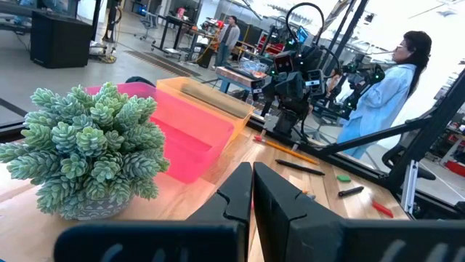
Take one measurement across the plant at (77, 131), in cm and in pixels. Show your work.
True size ≈ 9.6 cm
Edge pixels: (69, 94), (94, 200)
Size in pixels = √((94 − 69)² + (200 − 94)²) = 109 px
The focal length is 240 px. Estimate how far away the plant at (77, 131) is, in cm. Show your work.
Depth = focal length × true size ÷ size in pixels = 240 × 9.6 ÷ 109 = 21.1 cm
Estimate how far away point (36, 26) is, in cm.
265.4
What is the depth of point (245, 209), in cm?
6.4
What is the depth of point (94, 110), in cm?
21.2
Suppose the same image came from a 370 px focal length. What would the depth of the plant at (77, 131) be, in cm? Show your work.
Depth = focal length × true size ÷ size in pixels = 370 × 9.6 ÷ 109 = 32.6 cm
